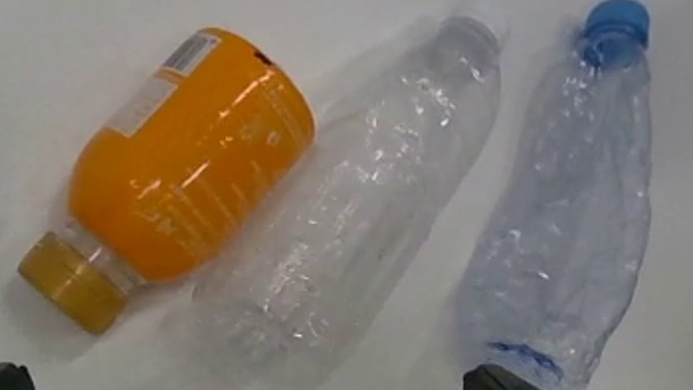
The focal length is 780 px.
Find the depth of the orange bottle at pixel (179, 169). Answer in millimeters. 268 millimeters
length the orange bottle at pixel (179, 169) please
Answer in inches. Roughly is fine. 5 inches
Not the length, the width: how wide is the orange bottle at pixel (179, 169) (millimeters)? 59 millimeters
